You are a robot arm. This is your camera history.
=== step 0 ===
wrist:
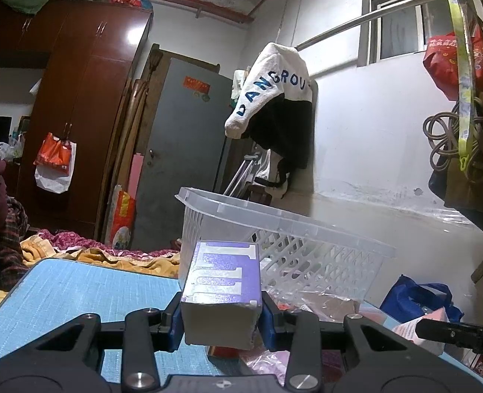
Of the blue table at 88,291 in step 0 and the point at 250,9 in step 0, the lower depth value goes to the blue table at 88,291 in step 0.
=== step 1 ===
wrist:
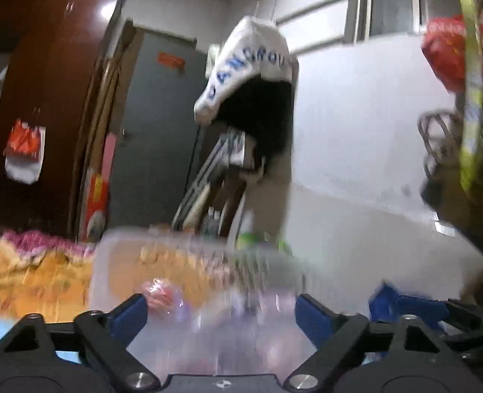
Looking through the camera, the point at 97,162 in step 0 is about 2.05 meters away.
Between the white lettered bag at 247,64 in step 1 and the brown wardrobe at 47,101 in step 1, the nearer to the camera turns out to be the white lettered bag.
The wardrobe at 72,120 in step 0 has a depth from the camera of 1.92 meters.
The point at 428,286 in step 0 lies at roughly 0.68 meters from the camera.
